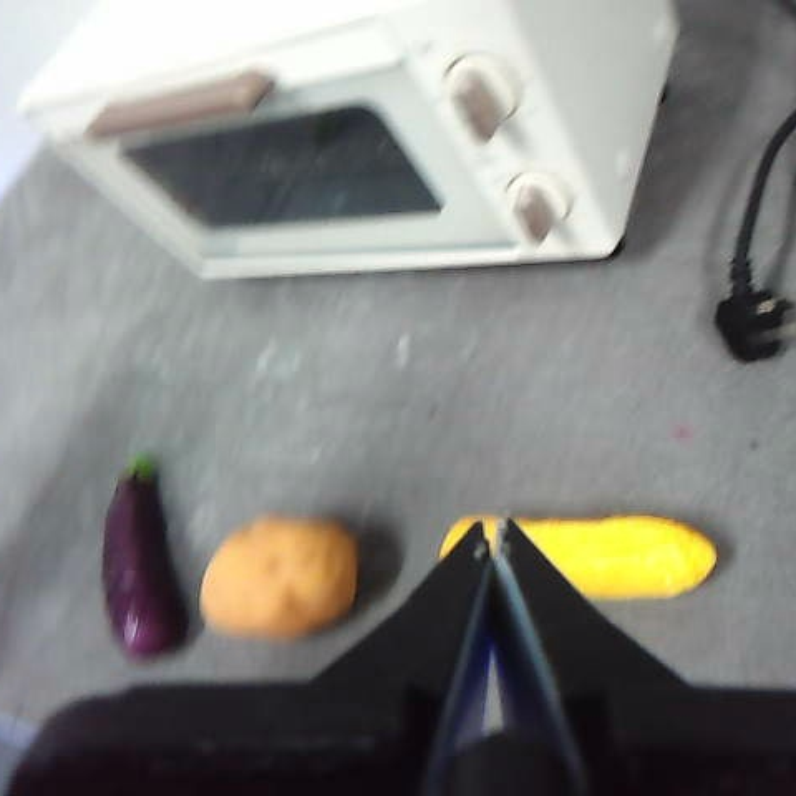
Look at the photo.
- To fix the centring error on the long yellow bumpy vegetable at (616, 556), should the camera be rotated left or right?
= right
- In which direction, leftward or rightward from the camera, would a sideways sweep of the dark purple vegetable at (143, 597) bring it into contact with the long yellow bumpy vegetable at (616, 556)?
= rightward
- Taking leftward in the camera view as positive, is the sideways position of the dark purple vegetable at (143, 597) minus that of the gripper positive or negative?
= positive
